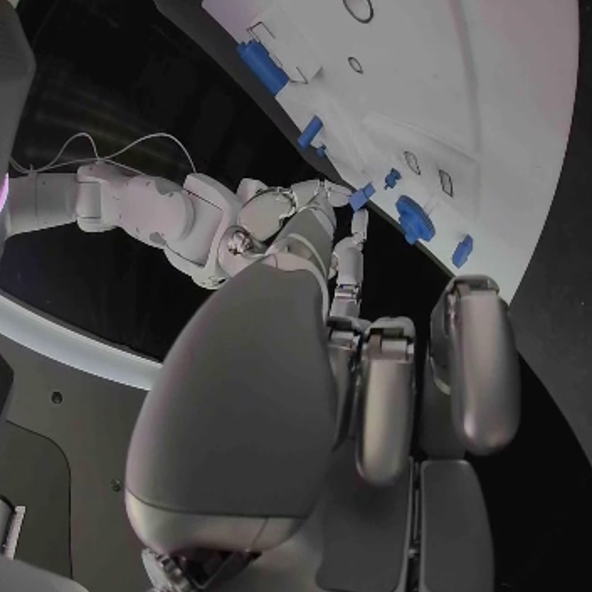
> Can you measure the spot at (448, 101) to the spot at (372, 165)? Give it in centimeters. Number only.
19.3
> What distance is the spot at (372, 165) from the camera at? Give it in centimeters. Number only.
27.1
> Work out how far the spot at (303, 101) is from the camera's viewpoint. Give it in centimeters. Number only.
25.3
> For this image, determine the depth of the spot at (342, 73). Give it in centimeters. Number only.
15.9
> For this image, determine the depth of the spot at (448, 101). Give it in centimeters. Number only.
8.8
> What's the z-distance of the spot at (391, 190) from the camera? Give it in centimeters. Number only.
28.7
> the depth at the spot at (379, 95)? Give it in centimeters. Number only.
13.4
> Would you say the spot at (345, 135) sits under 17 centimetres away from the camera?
no
